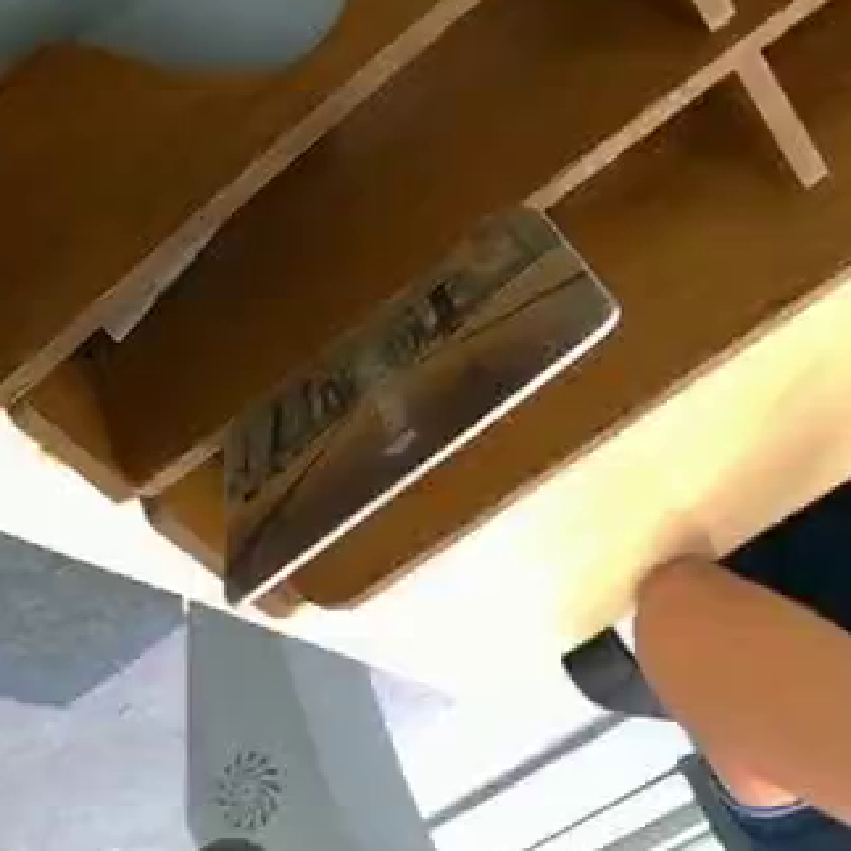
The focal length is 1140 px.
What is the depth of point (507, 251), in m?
0.141
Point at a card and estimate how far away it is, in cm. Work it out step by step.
Location: (417, 393)
Endpoints: (227, 520), (579, 252)
Size in the image = √((579 − 227)² + (520 − 252)²) = 442 px
Actual size ≈ 5.4 cm
Depth = focal length × actual size ÷ size in the image = 1140 × 5.4 ÷ 442 = 13.9 cm
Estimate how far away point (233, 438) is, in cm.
15.9
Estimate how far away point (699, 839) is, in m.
3.915
